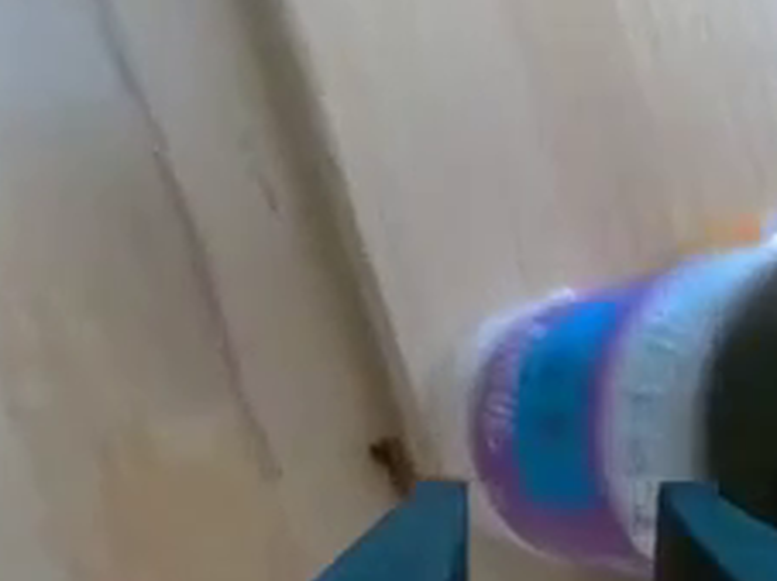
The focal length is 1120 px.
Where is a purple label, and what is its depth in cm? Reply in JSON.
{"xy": [548, 369], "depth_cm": 15.5}
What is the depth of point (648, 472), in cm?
12.6
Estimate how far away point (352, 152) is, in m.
0.20
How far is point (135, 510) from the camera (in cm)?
22.6
